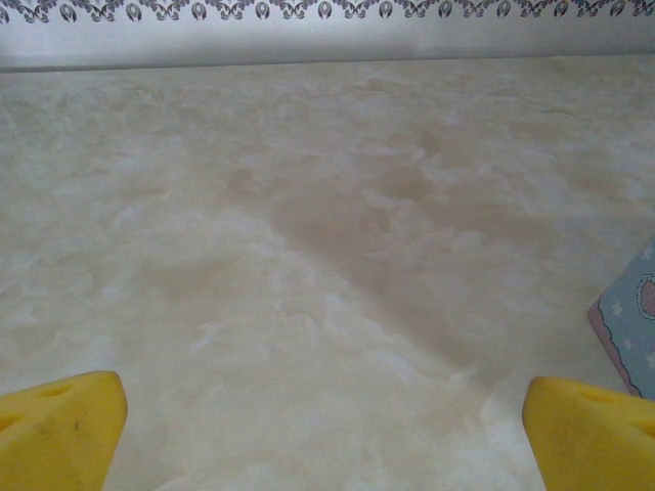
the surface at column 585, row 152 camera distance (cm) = 29.8
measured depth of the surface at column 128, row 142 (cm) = 29.9
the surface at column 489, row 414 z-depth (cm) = 16.4
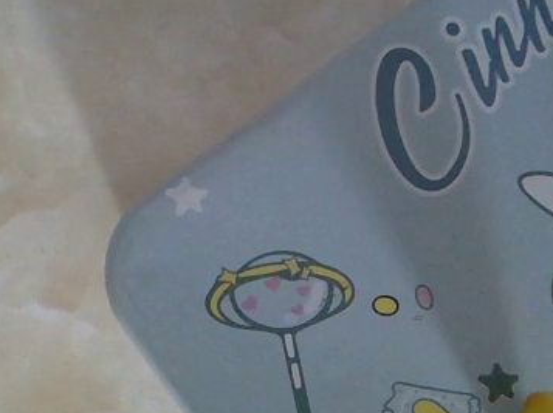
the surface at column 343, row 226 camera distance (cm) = 9.2
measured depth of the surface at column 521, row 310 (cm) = 10.0
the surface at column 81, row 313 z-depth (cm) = 16.0
